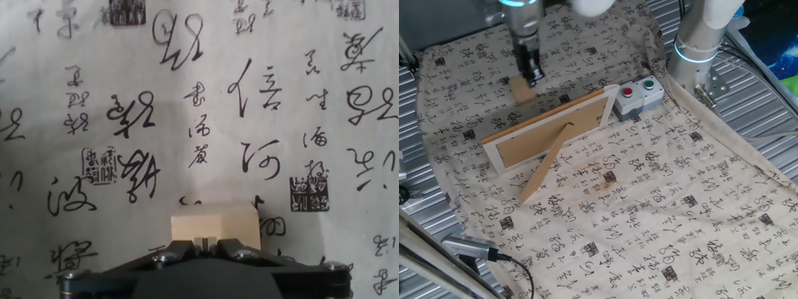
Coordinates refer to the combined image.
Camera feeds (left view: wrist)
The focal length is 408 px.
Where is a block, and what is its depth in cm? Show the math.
Position in the image: (214, 221)
Endpoints: (171, 225), (259, 225)
Apparent size = 259 - 171 = 88 px
Physical size ≈ 5.9 cm
Distance = focal length × physical size / apparent size = 408 × 5.9 / 88 = 27.4 cm
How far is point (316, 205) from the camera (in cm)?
33.1
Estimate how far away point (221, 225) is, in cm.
27.5
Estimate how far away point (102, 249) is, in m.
0.330
